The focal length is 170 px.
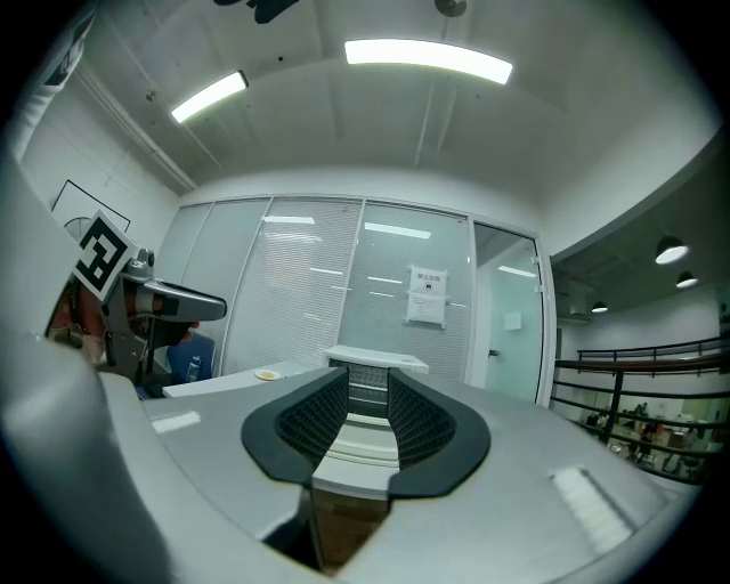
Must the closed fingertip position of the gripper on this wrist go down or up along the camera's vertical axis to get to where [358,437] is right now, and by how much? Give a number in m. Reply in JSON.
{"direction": "down", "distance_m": 0.456}

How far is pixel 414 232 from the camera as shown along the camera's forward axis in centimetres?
150.4

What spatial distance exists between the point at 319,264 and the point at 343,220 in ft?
1.586

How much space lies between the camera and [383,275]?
1417 millimetres

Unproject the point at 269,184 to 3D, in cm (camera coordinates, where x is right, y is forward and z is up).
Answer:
(-118.7, 176.6, 125.2)

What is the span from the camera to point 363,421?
1.789ft

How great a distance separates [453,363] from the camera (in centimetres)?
121.7

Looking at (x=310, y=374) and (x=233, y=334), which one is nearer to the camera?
(x=310, y=374)

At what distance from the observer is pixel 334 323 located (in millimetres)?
1336

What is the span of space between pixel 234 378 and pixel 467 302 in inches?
65.95

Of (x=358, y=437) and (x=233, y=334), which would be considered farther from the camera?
(x=233, y=334)

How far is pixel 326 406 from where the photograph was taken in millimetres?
84

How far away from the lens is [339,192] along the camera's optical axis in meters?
1.659

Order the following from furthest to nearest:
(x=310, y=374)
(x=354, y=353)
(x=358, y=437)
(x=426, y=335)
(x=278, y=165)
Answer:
1. (x=278, y=165)
2. (x=426, y=335)
3. (x=354, y=353)
4. (x=358, y=437)
5. (x=310, y=374)

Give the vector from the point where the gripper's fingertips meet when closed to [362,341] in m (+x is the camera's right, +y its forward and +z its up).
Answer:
(-0.025, 1.191, -0.382)

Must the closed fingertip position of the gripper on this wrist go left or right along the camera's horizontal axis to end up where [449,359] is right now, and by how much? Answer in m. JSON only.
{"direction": "right", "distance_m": 0.674}

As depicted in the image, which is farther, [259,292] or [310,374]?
[259,292]

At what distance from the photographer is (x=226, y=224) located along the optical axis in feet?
5.478

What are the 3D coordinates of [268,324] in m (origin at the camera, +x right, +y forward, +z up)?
(-0.847, 1.353, -0.336)

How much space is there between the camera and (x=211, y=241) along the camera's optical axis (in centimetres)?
162.5

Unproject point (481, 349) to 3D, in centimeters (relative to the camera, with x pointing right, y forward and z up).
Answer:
(149.4, 189.8, -82.5)

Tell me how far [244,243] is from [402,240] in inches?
63.56

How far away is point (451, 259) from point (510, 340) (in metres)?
1.309

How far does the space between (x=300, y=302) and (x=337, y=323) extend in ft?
1.188

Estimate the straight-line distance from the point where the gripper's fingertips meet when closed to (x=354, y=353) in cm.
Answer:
62.9

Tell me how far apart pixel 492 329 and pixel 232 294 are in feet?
9.522

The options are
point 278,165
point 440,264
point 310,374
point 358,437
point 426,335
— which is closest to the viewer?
point 310,374
